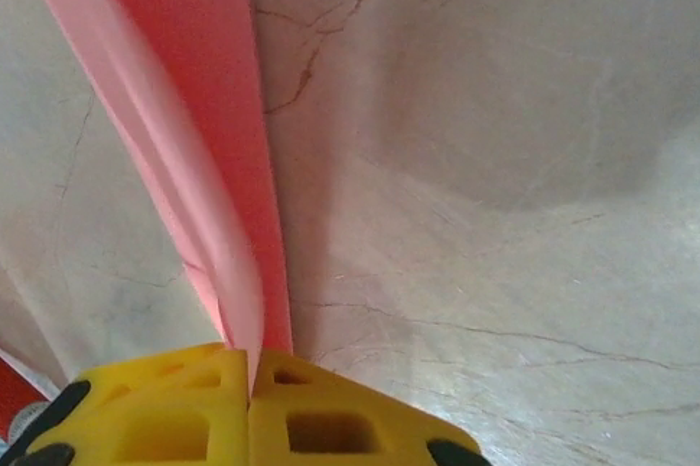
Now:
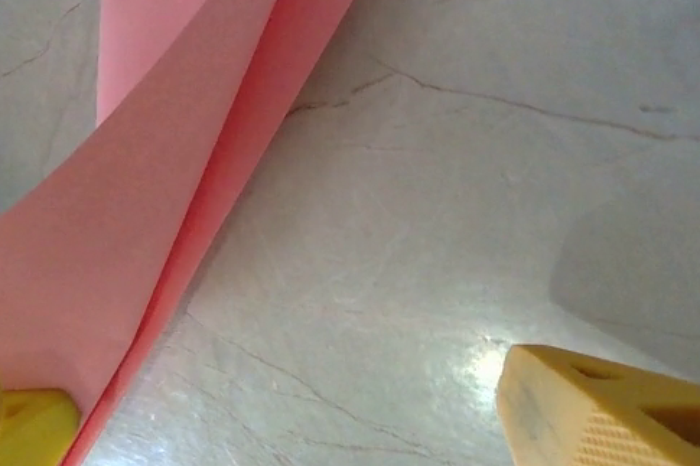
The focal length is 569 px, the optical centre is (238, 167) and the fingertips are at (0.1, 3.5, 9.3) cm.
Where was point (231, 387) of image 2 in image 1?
[468, 378]
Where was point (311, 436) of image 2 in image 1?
[609, 409]
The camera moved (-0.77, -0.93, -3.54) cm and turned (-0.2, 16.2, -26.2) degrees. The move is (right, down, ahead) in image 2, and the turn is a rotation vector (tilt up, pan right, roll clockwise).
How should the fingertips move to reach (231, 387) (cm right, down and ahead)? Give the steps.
In image 1: (468, 378)
Lens distortion: small
Without the rotation = (468, 378) rotated by (0.2, -16.2, 26.2) degrees = (193, 407)
Shift in x = 193 − 231 = -38 px
Pixels from centre = 193 − 238 = -45 px
Depth = (focal length × move right − pixels from centre × move ahead) / shift = (569 × (-0.77) − (-45) × (-3.54)) / (-38) = (-438.13 − 159.3) / (-38) = -597.43 / (-38) = 15.7 cm
Right of the camera = (x − centre x) × depth / focal length = (231 − 238) × 15.7 / 569 = -0.2 cm
Down from the camera = (y − centre y) × depth / focal length = (387 − 167) × 15.7 / 569 = 6.1 cm
Offset = (right, down, depth) − fingertips = (-0.2, 6.1, 15.7) − (0.1, 3.5, 9.3) = (-0.3, 2.6, 6.4) cm
Between the fingers? no
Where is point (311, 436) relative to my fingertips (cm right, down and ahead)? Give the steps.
In image 1: (609, 409)
Lens distortion: small
Without the rotation = (609, 409) rotated by (0.2, -16.2, 26.2) degrees = (292, 474)
Shift in y = 474 − 436 = 38 px
Pixels from centre = 474 − 167 = 307 px
Depth = (focal length × move down − pixels from centre × move ahead) / shift = (569 × (-0.93) − 307 × (-3.54)) / 38 = (-529.17 − (-1086.78)) / 38 = 557.61 / 38 = 14.7 cm
Right of the camera = (x − centre x) × depth / focal length = (311 − 238) × 14.7 / 569 = 1.9 cm
Down from the camera = (y − centre y) × depth / focal length = (436 − 167) × 14.7 / 569 = 6.9 cm
Offset = (right, down, depth) − fingertips = (1.9, 6.9, 14.7) − (0.1, 3.5, 9.3) = (1.8, 3.4, 5.4) cm
Between the fingers? no
